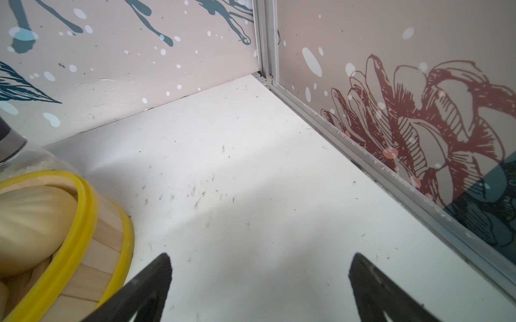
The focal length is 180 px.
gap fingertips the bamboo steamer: 14.1 cm
